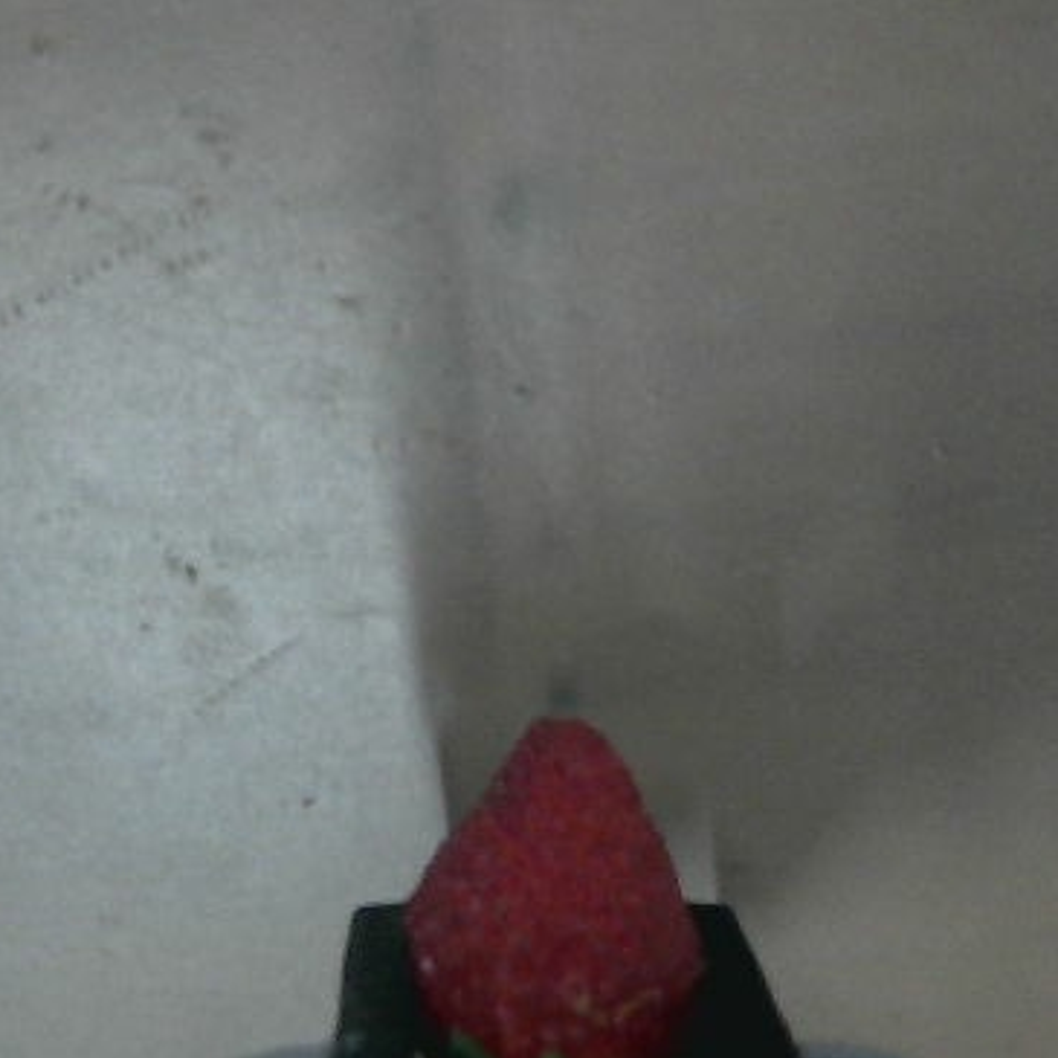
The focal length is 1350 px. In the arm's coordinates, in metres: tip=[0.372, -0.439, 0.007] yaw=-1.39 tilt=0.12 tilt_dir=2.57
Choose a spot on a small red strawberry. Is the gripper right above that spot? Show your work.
Small red strawberry: pixel (557, 943)
Where the gripper would land: (544, 968)
Gap right in the picture ≈ 0.002 m
Gap up in the picture ≈ 0.022 m
Picture right, in the arm's axes = (cos(yaw), sin(yaw)) = (cos(-1.39), sin(-1.39)) = (0.180, -0.984)
Picture up, in the arm's axes = (-sin(yaw), cos(yaw)) = (0.984, 0.180)
Move = gap right × picture right + gap up × picture up = 0.002 × (0.180, -0.984) + 0.022 × (0.984, 0.180) = (0.022, 0.002) m
New position = tip + move = (0.372, -0.439) + (0.022, 0.002) = (0.394, -0.437) m
Length of the move = √(0.022² + 0.002²) = 0.022 m
Lined up (within 0.02 m)? 0.022 ≥ 0.02, so no
